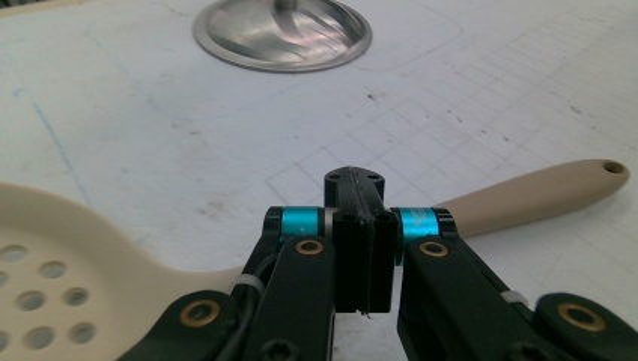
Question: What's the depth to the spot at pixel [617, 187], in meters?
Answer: 0.163 m.

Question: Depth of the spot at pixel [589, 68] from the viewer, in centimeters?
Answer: 27.1 cm.

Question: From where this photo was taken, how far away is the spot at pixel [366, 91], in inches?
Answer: 8.8 in.

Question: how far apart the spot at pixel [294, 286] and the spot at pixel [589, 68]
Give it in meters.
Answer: 0.333 m.

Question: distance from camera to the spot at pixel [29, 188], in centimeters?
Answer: 14.7 cm.

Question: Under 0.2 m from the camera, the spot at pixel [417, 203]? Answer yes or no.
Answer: Yes.

